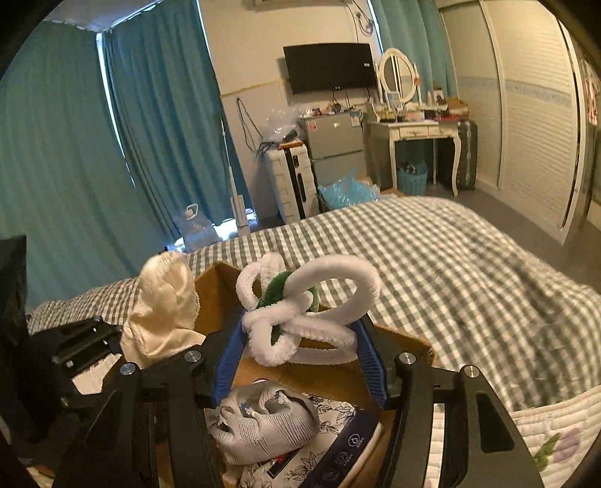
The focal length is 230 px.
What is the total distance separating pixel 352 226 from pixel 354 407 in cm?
33.7

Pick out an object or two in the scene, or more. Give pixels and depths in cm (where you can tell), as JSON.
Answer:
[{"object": "grey checked cover", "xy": [432, 262], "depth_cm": 30.1}, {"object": "dressing table", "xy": [413, 131], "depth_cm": 141.3}, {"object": "grey-white knit cloth", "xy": [263, 420], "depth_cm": 10.8}, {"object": "floral quilt", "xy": [556, 439]}, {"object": "suitcase", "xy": [293, 180], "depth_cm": 153.1}, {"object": "white wardrobe", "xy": [533, 112]}]

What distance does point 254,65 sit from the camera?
134.6 cm

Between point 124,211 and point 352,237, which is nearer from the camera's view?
point 352,237

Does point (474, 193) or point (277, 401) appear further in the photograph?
point (474, 193)

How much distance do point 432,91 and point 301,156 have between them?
1516mm

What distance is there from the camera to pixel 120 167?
1355 mm

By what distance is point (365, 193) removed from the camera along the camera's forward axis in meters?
1.292

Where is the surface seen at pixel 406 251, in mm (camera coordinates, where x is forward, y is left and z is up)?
(339, -168, 2)

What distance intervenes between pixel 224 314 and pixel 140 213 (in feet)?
6.084

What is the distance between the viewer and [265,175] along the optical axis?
186.3 centimetres

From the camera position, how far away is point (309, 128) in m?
1.375

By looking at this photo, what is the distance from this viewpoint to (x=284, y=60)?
1.354 metres

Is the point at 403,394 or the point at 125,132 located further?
the point at 125,132

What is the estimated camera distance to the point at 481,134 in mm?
1483

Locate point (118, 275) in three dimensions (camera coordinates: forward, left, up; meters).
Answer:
(1.157, 1.175, -0.149)

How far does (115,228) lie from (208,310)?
1552 mm

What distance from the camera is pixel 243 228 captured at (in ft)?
6.198
